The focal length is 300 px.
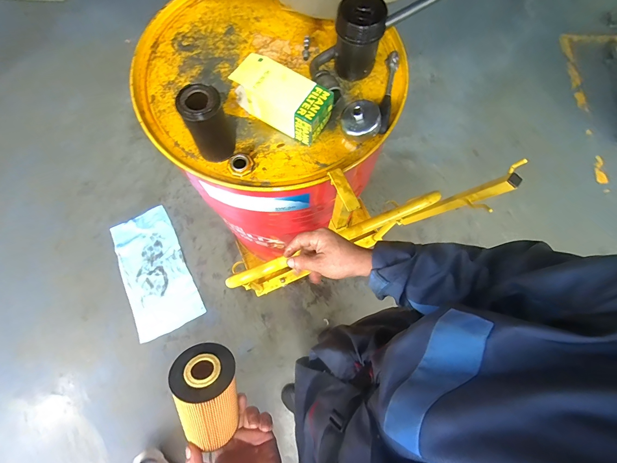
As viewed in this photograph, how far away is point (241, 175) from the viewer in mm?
568

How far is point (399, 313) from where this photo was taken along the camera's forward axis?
0.498 meters

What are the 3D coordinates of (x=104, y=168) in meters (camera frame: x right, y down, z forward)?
(-1.105, -0.340, 1.615)

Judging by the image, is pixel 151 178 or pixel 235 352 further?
pixel 151 178

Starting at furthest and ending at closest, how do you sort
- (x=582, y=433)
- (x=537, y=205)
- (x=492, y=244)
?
(x=537, y=205)
(x=492, y=244)
(x=582, y=433)

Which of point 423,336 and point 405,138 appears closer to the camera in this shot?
point 423,336

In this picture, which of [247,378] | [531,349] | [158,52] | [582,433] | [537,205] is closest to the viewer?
[582,433]

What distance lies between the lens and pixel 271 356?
4.364 feet

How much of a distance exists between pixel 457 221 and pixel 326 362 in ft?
4.208

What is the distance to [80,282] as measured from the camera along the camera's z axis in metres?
1.406

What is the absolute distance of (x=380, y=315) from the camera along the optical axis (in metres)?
0.525

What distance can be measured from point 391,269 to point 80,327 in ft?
4.950

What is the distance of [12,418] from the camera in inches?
50.99

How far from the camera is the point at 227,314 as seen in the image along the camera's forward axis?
1363 millimetres

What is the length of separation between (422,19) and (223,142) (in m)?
1.672

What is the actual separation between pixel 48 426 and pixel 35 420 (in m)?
0.073

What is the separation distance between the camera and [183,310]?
1.376 metres

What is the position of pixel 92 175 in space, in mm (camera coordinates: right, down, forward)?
(-1158, -303, 1598)

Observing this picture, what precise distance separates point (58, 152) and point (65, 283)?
715 mm

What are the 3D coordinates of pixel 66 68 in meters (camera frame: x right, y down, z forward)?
(-1.387, -0.936, 1.709)

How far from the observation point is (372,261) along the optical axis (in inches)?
17.38

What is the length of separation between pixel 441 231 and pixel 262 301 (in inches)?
37.15

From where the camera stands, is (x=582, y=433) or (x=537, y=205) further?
(x=537, y=205)
